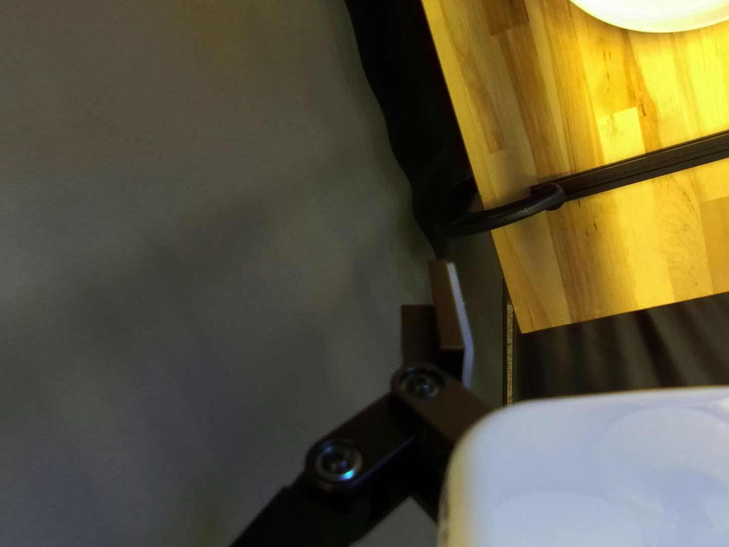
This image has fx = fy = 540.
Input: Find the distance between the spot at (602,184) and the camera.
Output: The spot at (602,184) sits about 19.8 in away.
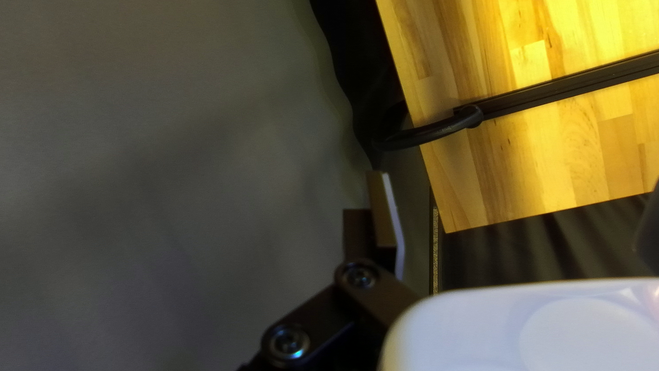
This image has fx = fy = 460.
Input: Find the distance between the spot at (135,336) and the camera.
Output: The spot at (135,336) sits about 10.7 in away.
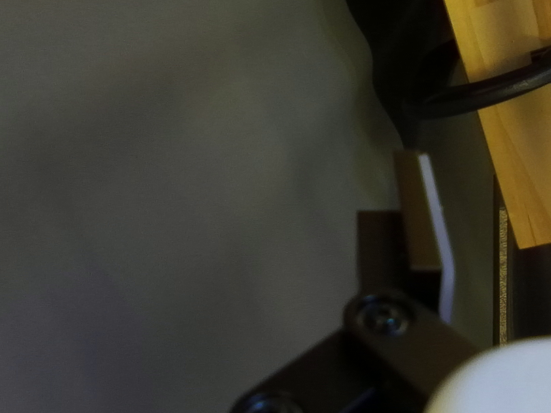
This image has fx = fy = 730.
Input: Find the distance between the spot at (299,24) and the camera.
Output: The spot at (299,24) sits about 20.2 in away.
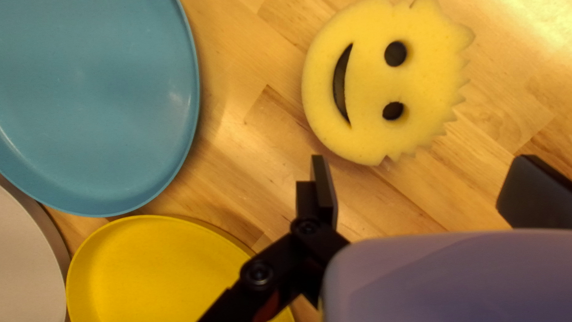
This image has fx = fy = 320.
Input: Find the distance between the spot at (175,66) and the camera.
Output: The spot at (175,66) sits about 10.3 in away.
